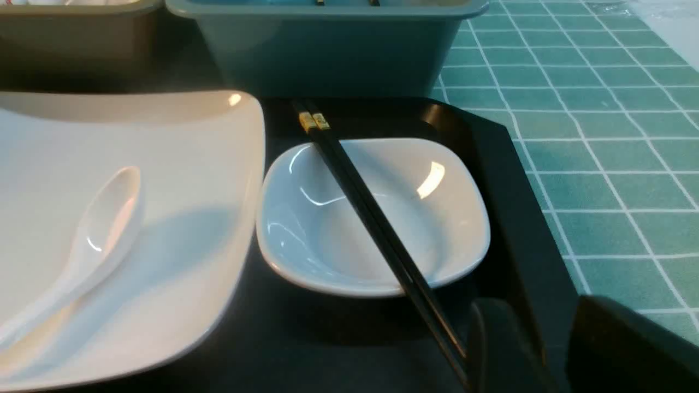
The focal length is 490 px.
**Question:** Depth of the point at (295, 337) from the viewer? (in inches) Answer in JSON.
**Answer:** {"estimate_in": 9.6}

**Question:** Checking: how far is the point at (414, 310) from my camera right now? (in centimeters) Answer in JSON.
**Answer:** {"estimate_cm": 25.8}

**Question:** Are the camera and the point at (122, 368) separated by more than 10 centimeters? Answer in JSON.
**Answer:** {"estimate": true}

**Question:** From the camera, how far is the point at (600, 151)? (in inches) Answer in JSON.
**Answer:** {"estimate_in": 14.5}

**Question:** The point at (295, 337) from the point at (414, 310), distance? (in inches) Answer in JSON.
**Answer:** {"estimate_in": 2.5}

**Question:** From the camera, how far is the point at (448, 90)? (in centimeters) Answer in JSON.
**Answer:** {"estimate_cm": 43.1}

